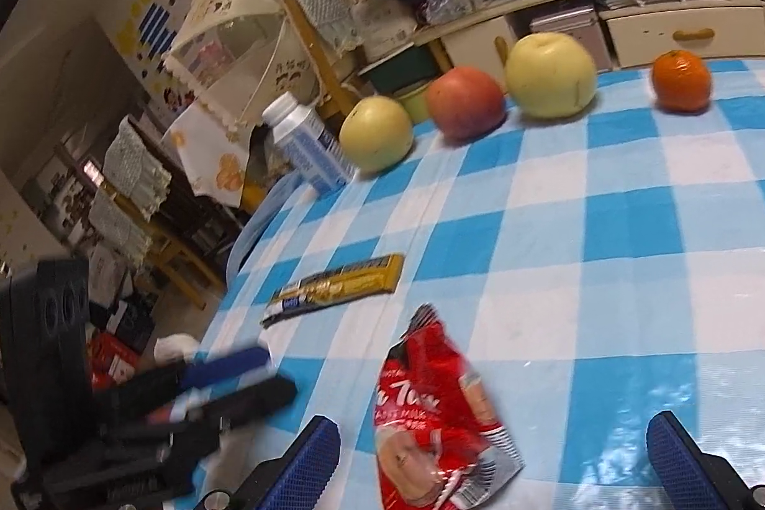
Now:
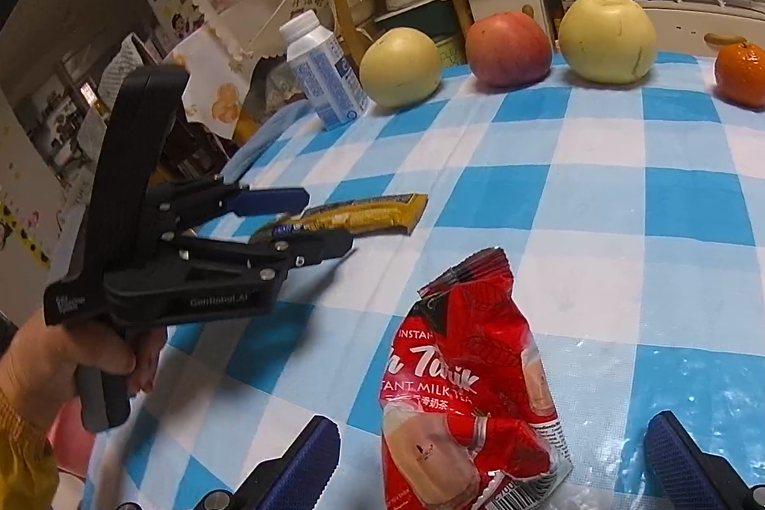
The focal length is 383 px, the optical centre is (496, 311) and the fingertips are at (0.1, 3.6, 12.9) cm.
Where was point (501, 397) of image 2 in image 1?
[456, 414]
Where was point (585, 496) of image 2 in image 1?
[534, 487]
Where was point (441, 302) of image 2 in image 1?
[405, 347]
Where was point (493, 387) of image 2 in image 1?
[448, 406]
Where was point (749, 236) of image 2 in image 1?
[680, 244]
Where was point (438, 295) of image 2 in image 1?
[403, 342]
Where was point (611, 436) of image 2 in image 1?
[554, 437]
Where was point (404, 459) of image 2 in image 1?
[389, 467]
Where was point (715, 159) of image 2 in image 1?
[651, 175]
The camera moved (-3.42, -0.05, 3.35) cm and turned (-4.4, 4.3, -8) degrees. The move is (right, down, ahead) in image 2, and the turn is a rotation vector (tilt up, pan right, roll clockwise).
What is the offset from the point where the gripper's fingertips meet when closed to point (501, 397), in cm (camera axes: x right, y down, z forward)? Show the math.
In image 1: (456, 414)
Lens distortion: small
Corrected for the turn = (456, 414) rotated by (4.4, -4.3, 8) degrees = (416, 376)
Shift in x = 416 - 501 = -85 px
Pixels from centre = 416 - 496 = -80 px
Depth = (focal length * move right - pixels from centre * move ahead) / shift = (383 * (-3.42) - (-80) * 3.35) / (-85) = (-1309.86 - (-268)) / (-85) = -1041.86 / (-85) = 12.3 cm
Right of the camera = (x - centre x) * depth / focal length = (501 - 496) * 12.3 / 383 = 0.2 cm
Down from the camera = (y - centre y) * depth / focal length = (397 - 311) * 12.3 / 383 = 2.8 cm
From the fingertips = (right, down, depth) - fingertips = (0.2, 2.8, 12.3) - (0.1, 3.6, 12.9) = (0.1, -0.8, -0.6) cm
Would closing now pinch that exact spot? maybe
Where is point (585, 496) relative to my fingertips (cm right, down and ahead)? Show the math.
In image 1: (534, 487)
Lens distortion: large, but it has little effect on this depth
Corrected for the turn = (534, 487) rotated by (4.4, -4.3, 8) degrees = (482, 454)
Shift in x = 482 - 585 = -103 px
Pixels from centre = 482 - 496 = -14 px
Depth = (focal length * move right - pixels from centre * move ahead) / shift = (383 * (-3.42) - (-14) * 3.35) / (-103) = (-1309.86 - (-46.9)) / (-103) = -1262.96 / (-103) = 12.3 cm
Right of the camera: about 3.1 cm
Down from the camera: about 6.6 cm
From the fingertips = (right, down, depth) - fingertips = (3.1, 6.6, 12.3) - (0.1, 3.6, 12.9) = (3.0, 3.0, -0.6) cm
Would closing now pinch that exact spot? no
